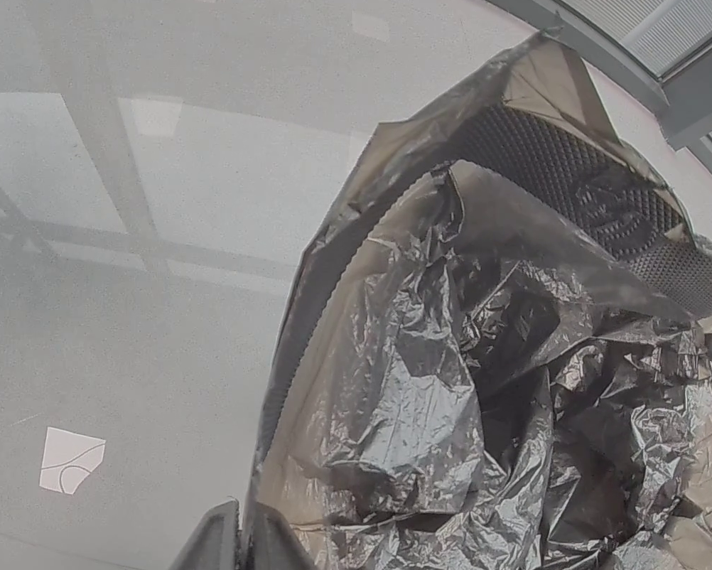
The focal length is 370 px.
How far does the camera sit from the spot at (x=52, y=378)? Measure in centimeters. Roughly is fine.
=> 24 cm or so.
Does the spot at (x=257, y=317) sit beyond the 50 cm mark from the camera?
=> nope
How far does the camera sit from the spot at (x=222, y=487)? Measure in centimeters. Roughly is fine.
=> 27 cm.
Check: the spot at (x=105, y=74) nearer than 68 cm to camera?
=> yep
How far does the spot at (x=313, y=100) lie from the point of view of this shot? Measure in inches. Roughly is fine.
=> I'd estimate 16 in.
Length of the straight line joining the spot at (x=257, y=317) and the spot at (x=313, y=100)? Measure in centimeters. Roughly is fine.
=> Around 27 cm.
